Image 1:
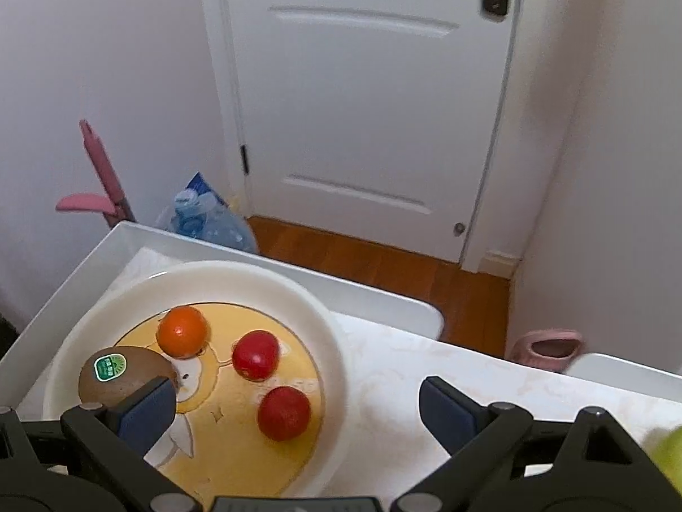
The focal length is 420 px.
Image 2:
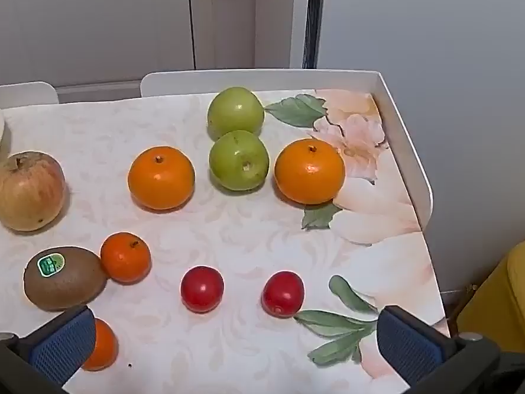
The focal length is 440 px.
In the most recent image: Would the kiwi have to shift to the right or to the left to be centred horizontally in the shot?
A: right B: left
A
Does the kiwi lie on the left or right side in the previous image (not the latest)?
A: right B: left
B
